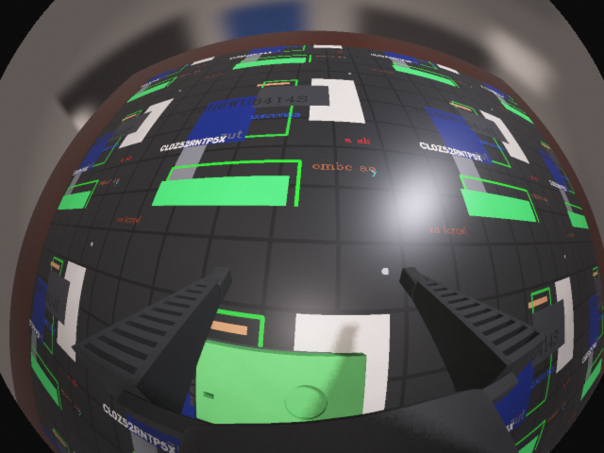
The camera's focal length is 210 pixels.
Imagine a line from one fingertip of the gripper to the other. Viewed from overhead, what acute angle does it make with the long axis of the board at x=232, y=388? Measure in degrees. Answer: 2 degrees.
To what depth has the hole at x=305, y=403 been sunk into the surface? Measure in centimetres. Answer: 0.4cm.
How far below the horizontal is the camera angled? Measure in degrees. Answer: 64 degrees.
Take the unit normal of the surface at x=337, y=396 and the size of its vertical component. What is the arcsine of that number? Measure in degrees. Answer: 90 degrees.
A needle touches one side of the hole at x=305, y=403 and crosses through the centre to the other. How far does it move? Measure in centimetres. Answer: 2.8cm.
